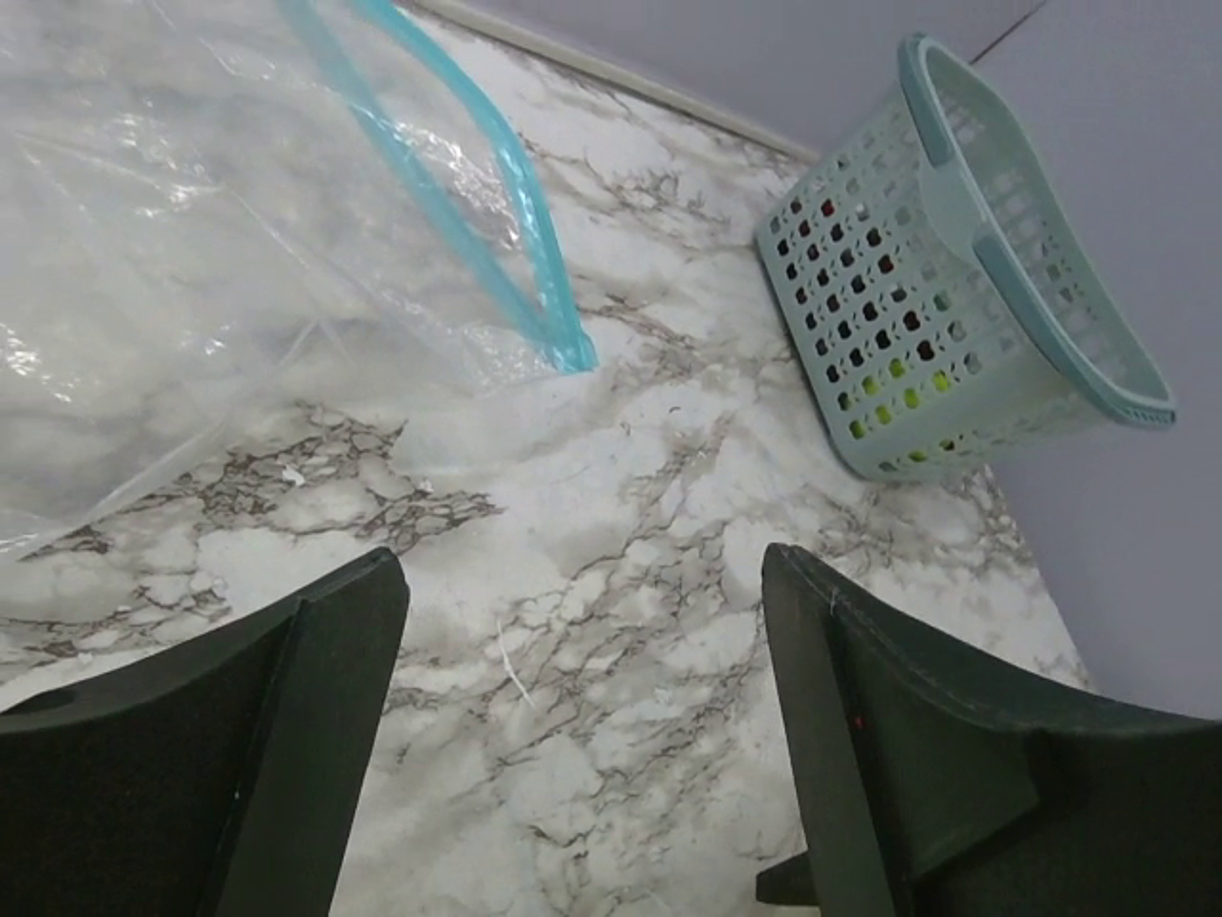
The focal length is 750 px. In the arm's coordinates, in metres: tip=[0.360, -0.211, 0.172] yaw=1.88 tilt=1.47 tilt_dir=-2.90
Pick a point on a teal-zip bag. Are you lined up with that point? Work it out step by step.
Teal-zip bag: at (174, 230)
Where the gripper would land, going straight down: (317, 724)
Offset right in the image ~ -0.090 m
Offset up in the image ~ 0.092 m
Image right, in the arm's axes = (cos(yaw), sin(yaw)) = (cos(1.88), sin(1.88)) = (-0.304, 0.953)
Image up, in the arm's axes = (-sin(yaw), cos(yaw)) = (-0.953, -0.304)
Move = offset right * image right + offset up * image up = -0.090 * (-0.304, 0.953) + 0.092 * (-0.953, -0.304) = (-0.060, -0.114) m
Target = tip + move = (0.360, -0.211) + (-0.060, -0.114) = (0.300, -0.325) m
Length of the move = sqrt((-0.060)**2 + (-0.114)**2) = 0.129 m
Lined up (within 0.02 m)? 0.129 >= 0.02, so no
